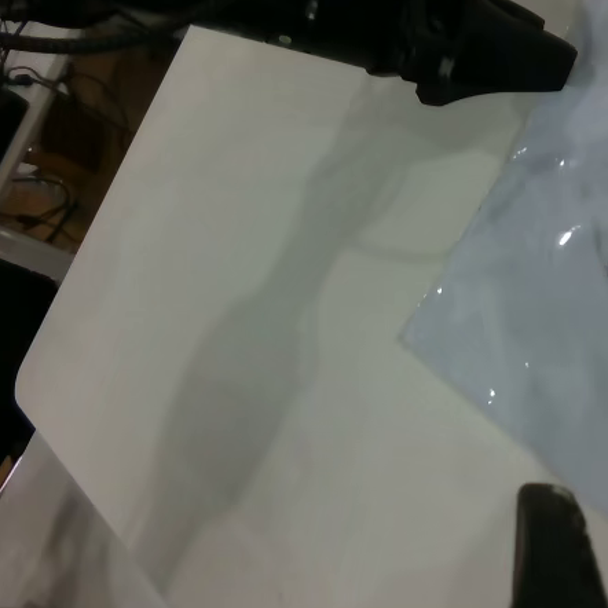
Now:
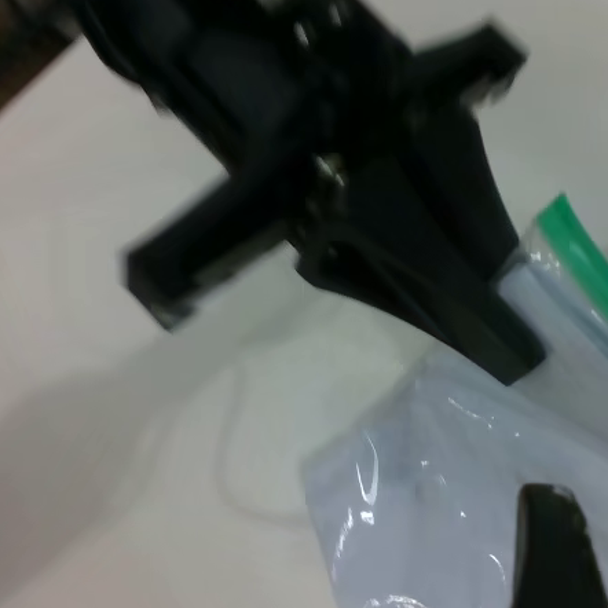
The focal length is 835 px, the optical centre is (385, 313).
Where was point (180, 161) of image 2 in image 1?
[313, 107]
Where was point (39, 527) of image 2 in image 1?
[282, 464]
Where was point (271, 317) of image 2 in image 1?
[434, 224]
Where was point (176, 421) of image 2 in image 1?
[374, 343]
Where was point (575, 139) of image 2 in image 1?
out of view
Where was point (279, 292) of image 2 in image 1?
[436, 199]
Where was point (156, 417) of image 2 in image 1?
[355, 344]
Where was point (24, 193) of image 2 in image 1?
[186, 182]
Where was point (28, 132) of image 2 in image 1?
[174, 127]
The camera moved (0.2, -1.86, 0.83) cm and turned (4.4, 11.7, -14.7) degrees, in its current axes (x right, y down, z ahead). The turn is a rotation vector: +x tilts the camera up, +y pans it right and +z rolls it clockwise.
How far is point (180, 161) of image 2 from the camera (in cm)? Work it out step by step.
Match in image 1: (313, 107)
Lens distortion: small
With the camera's turn undone = (313, 107) rotated by (-4.4, -11.7, 14.7) degrees = (189, 134)
Disparity in y = 134 − 161 = -27 px
Pixels from centre = 134 − 313 = -179 px
Depth = (focal length × move down − pixels from centre × move ahead) / disparity = (835 × (-1.86) − (-179) × 0.83) / (-27) = (-1553.1 − (-148.57)) / (-27) = -1404.53 / (-27) = 52.0 cm
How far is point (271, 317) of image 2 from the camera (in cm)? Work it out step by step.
Match in image 1: (434, 224)
Lens distortion: small
With the camera's turn undone = (434, 224) rotated by (-4.4, -11.7, 14.7) degrees = (277, 281)
Disparity in y = 281 − 317 = -36 px
Pixels from centre = 281 − 313 = -32 px
Depth = (focal length × move down − pixels from centre × move ahead) / disparity = (835 × (-1.86) − (-32) × 0.83) / (-36) = (-1553.1 − (-26.56)) / (-36) = -1526.54 / (-36) = 42.4 cm
